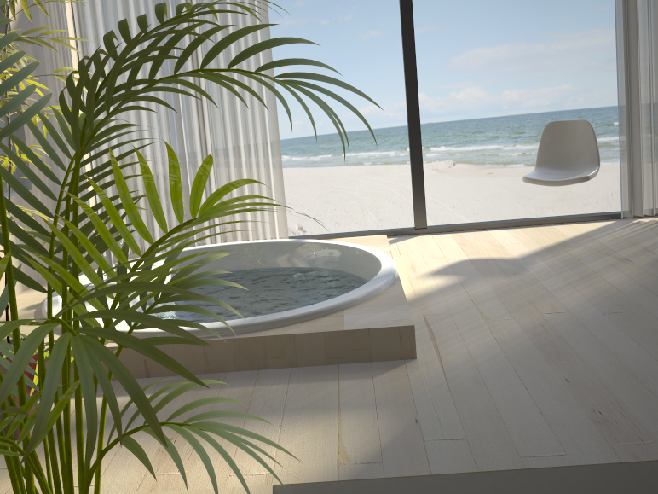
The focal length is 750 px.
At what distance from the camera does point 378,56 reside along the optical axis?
1459 cm

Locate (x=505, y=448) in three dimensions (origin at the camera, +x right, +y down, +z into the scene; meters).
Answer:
(0.47, 0.53, 2.05)

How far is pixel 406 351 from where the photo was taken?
2.73 meters

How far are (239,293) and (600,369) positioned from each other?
1798mm

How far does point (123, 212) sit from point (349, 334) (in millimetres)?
2529

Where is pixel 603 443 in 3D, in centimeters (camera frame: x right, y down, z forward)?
(72, 51, 204)

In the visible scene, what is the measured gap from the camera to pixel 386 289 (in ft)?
10.5

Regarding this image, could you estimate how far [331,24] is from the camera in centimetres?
1444

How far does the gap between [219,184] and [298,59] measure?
358 cm

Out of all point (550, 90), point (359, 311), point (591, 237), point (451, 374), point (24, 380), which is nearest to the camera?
point (24, 380)

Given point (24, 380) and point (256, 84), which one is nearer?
point (24, 380)

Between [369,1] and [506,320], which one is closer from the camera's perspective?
[506,320]

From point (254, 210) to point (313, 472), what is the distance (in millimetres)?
1158

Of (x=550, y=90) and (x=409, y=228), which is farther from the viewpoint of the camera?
(x=550, y=90)

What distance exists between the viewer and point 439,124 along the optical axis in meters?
14.8

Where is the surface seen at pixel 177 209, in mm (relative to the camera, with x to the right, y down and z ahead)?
(-203, -50, 1009)

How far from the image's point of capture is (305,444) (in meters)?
2.17

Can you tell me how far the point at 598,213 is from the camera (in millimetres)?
4861

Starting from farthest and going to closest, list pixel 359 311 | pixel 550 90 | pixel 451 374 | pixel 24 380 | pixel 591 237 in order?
pixel 550 90 > pixel 591 237 > pixel 359 311 > pixel 451 374 > pixel 24 380

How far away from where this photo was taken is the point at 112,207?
1026 millimetres

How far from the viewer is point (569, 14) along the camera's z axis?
1396cm

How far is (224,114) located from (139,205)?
0.79 meters

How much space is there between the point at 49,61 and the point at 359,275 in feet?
6.97
